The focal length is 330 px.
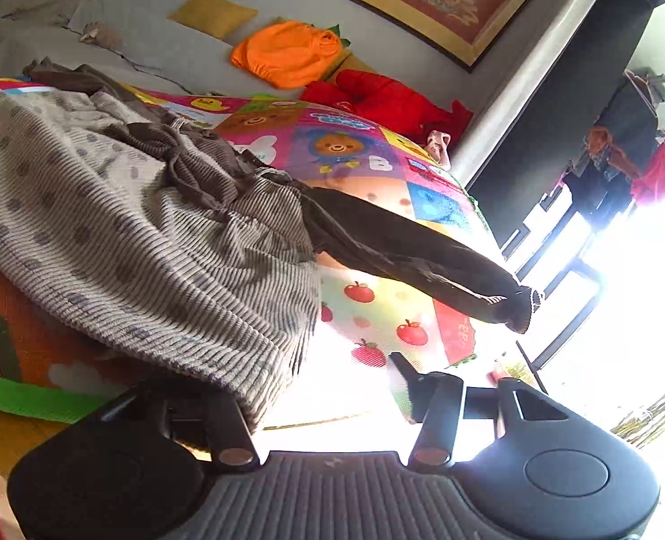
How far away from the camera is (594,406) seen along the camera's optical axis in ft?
5.075

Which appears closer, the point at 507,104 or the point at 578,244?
the point at 507,104

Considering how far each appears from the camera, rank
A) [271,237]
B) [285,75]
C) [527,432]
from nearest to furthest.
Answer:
1. [527,432]
2. [271,237]
3. [285,75]

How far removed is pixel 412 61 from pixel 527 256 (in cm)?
291.7

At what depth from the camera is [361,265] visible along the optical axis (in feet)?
1.025

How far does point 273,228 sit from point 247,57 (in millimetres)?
1120

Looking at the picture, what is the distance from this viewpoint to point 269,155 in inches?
21.98

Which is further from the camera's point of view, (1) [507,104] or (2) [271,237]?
(1) [507,104]

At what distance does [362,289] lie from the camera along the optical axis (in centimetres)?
30.6

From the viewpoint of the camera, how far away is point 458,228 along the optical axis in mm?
409

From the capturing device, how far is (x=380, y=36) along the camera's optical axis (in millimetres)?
1178

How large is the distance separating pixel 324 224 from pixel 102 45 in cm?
159.5

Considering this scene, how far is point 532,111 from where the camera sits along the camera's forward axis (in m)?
0.851

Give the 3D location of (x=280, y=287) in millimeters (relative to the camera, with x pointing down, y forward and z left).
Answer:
(10, 186, 29)

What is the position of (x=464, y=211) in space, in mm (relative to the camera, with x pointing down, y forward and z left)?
(-89, 464, -196)

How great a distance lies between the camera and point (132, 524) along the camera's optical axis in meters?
0.033

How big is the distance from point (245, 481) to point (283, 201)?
27.2 centimetres

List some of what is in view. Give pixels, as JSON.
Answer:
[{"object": "bright window", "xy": [620, 291]}]
